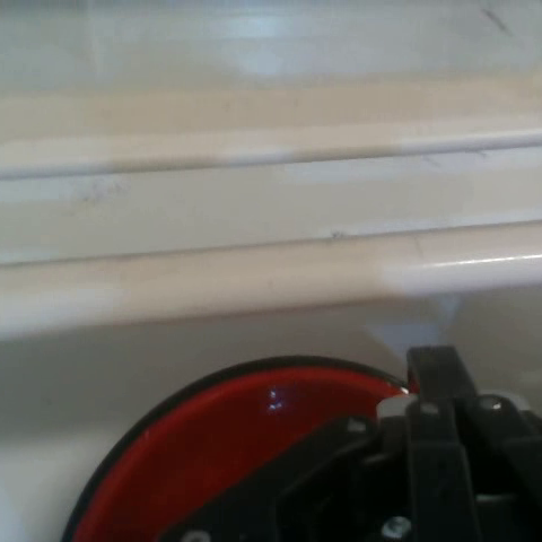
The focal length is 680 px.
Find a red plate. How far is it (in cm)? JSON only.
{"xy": [212, 434], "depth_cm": 24.0}
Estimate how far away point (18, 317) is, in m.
0.176
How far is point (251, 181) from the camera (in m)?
0.332
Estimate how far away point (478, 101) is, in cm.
18.3
